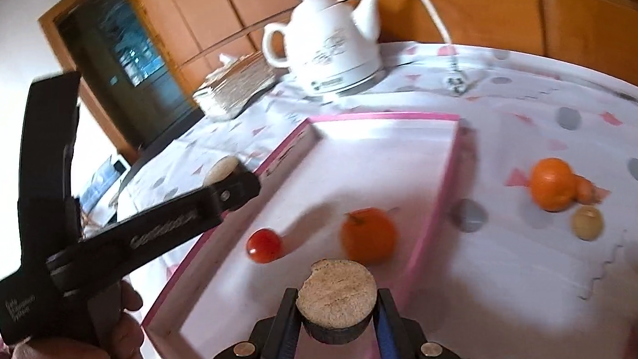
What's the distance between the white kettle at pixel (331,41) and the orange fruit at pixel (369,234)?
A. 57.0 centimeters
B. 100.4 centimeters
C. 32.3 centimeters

C

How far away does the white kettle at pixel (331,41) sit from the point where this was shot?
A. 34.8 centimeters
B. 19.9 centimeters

A

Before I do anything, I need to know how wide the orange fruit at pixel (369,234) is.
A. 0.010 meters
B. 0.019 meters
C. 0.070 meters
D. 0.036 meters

D

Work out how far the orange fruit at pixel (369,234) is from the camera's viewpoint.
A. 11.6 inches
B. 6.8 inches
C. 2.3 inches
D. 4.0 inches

B

